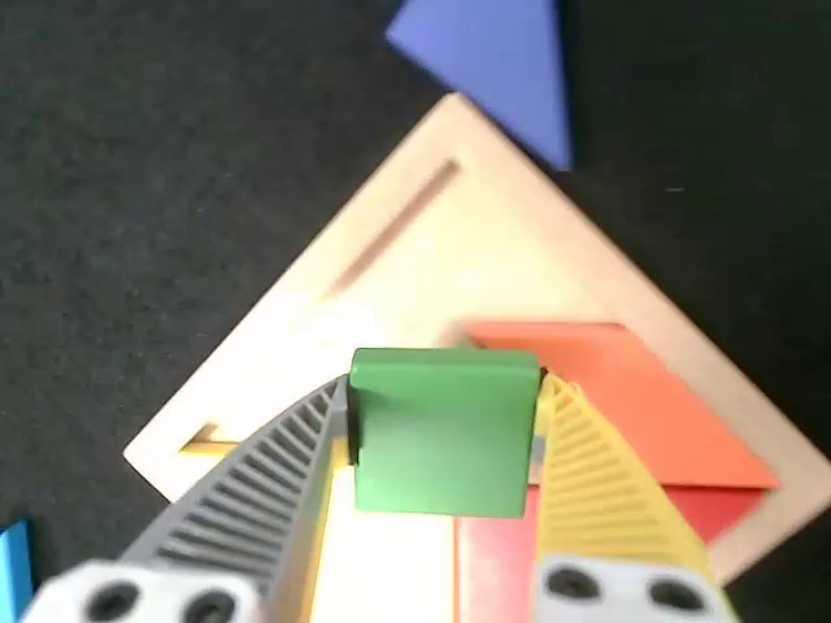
**Is the green square narrow enough to fit between gripper fingers opened all the way to 5 cm?**
Yes

**Which direction on screen, down or up, brings the green square to the small blue triangle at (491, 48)?**
Up

